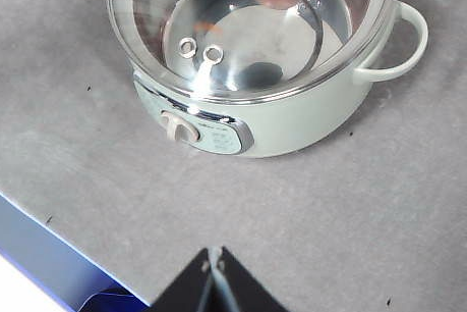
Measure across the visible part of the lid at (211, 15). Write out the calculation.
Real size ≈ 22.7 cm
Edges: (110, 15), (385, 15)
Size in pixels = 385 - 110 = 275 px
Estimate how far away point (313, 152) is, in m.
0.468
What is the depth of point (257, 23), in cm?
49.0
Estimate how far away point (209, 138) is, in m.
0.403
